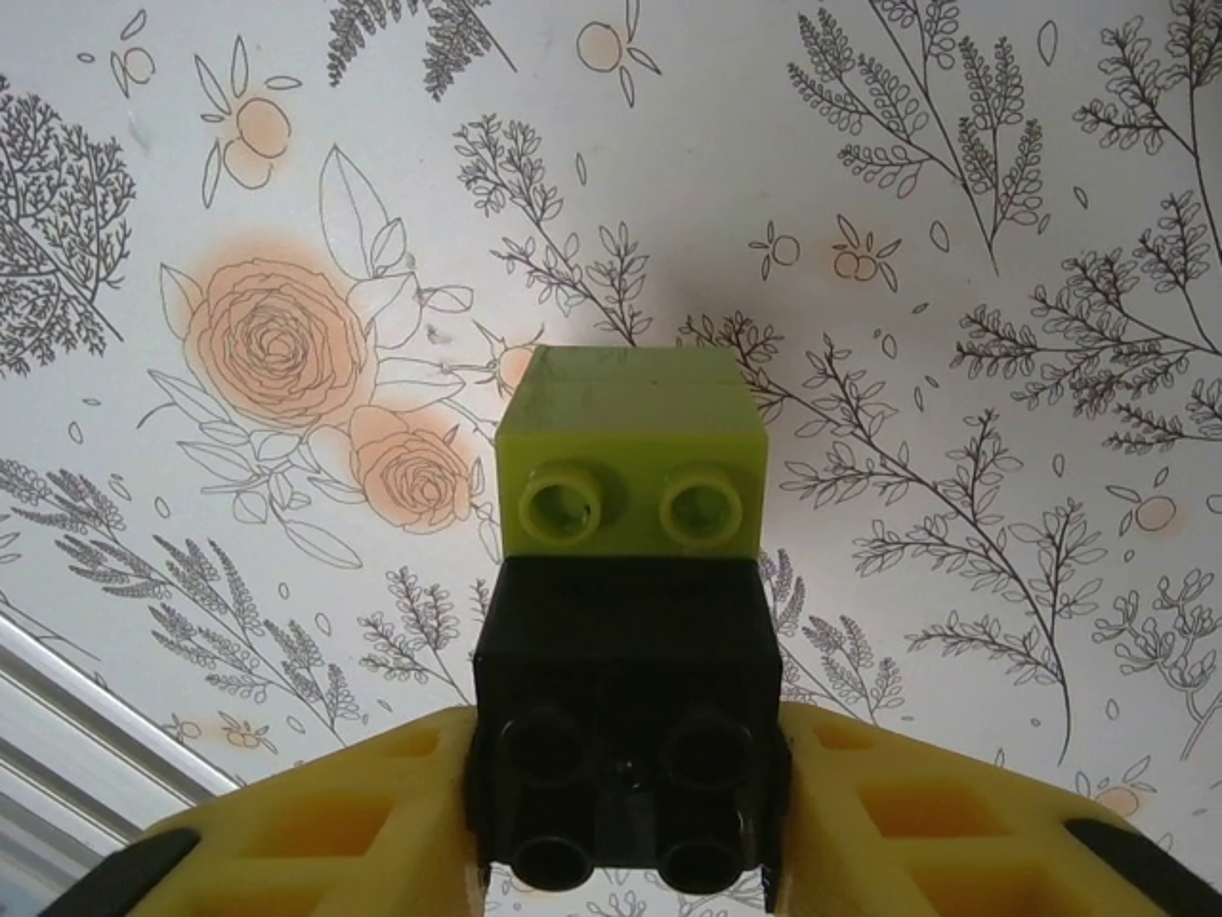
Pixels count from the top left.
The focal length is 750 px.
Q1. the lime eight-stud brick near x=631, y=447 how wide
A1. 3.2 centimeters

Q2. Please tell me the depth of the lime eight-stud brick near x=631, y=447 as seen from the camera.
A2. 8.9 centimeters

